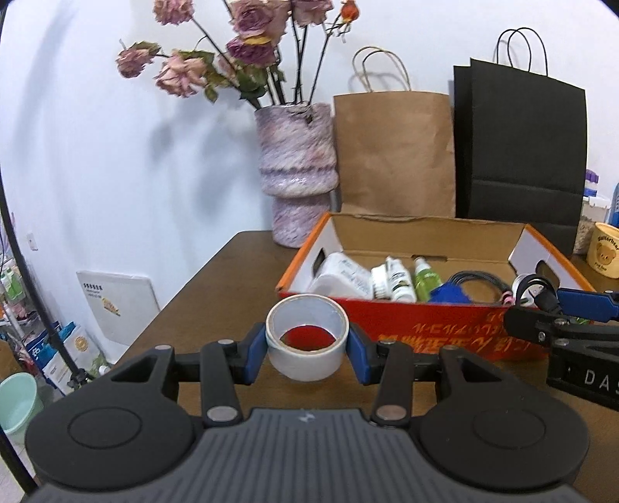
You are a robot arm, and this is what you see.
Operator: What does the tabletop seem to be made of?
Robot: Dark brown wood
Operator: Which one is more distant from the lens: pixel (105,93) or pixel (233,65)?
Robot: pixel (105,93)
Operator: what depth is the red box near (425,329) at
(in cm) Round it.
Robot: 23 centimetres
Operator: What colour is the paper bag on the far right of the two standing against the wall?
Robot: Black
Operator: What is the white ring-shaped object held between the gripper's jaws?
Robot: It is a roll of tape.
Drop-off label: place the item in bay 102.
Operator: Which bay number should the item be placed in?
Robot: Bay 102
